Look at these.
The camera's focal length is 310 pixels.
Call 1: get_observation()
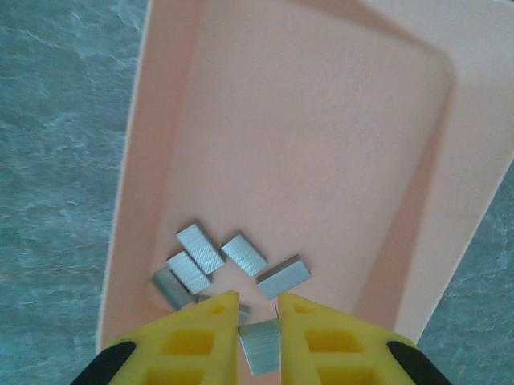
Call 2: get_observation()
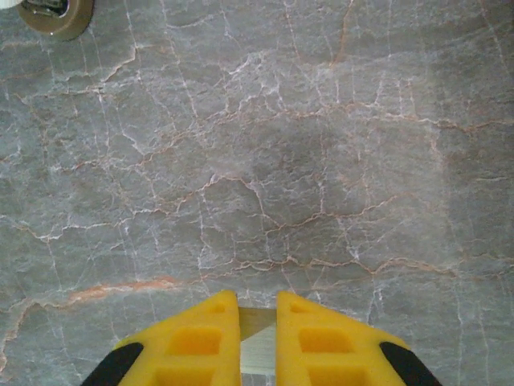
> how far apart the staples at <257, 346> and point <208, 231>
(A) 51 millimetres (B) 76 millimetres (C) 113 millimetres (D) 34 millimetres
A
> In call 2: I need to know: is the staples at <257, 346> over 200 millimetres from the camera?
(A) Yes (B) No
B
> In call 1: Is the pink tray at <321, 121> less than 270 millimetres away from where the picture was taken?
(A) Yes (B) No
A
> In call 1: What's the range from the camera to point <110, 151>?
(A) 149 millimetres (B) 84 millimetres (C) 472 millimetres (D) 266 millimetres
A
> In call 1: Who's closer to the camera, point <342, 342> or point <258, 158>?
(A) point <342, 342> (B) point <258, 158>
A
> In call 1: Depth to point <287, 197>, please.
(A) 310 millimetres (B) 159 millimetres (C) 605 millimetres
B
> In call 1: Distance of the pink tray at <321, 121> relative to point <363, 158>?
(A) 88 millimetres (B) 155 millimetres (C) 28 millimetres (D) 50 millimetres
C
